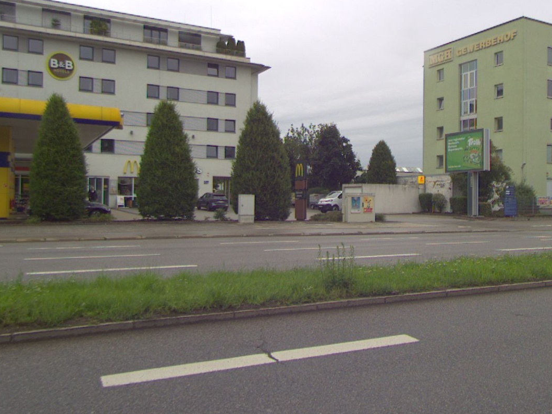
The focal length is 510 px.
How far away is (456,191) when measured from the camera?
4075 cm

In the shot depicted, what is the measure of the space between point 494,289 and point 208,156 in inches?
1870

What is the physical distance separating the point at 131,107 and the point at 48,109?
90.5ft

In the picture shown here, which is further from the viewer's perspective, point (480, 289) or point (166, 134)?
point (166, 134)

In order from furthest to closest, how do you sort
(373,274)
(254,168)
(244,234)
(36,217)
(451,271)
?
(254,168) > (36,217) > (244,234) > (451,271) > (373,274)

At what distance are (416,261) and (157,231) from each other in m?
13.0

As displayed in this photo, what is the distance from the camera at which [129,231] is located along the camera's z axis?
19.2 metres

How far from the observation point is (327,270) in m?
7.07

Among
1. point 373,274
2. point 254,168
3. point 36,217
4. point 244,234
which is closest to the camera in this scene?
point 373,274

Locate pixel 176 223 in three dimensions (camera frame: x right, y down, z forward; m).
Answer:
(-4.24, 0.69, 22.30)

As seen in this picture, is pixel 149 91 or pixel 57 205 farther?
pixel 149 91

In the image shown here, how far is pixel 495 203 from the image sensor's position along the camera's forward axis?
42.9m

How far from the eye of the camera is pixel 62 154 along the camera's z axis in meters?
23.0

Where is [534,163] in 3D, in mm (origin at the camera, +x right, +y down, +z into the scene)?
(26308, -4180, 50715)

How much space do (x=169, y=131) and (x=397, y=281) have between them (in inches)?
788

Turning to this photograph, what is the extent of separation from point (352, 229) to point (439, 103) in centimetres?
4196

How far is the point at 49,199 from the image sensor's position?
22.8 metres

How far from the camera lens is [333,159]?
50.1m

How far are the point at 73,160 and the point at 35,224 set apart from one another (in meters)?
3.91

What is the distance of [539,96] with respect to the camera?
50.9 metres

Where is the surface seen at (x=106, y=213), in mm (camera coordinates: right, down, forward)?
(-7904, 269, 24541)

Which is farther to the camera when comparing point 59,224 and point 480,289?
point 59,224

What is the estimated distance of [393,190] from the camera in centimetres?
4203
